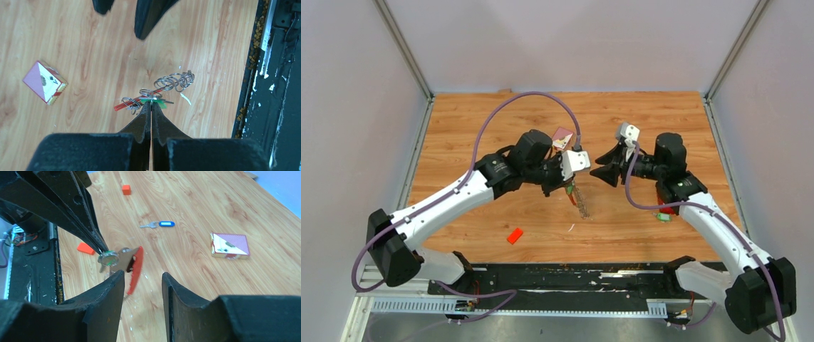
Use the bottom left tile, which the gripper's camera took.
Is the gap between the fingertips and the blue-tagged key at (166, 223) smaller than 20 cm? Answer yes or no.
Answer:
No.
